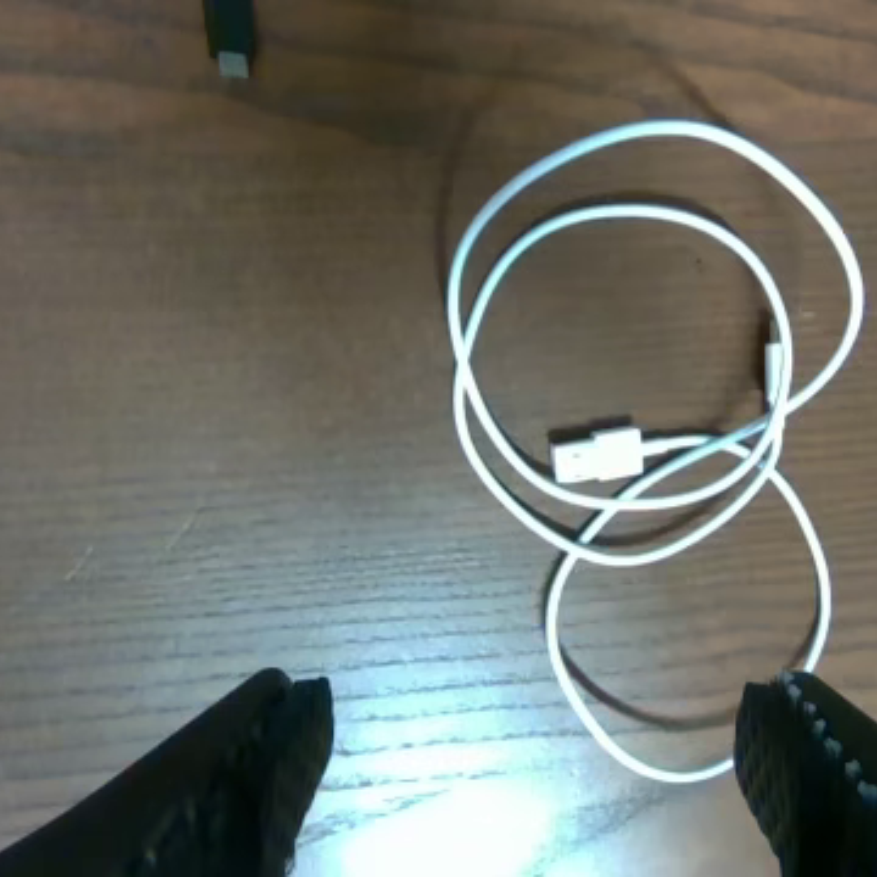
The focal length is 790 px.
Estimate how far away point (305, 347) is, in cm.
21.1
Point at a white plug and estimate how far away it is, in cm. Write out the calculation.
Position in the image: (605, 459)
Edges: (555, 463), (641, 449)
Size in the image = √((641 − 555)² + (463 − 449)²) = 87 px
True size ≈ 2.5 cm
Distance from the camera = focal length × true size ÷ size in the image = 790 × 2.5 ÷ 87 = 22.7 cm
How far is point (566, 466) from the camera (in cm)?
22.5
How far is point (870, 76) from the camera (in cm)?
24.1
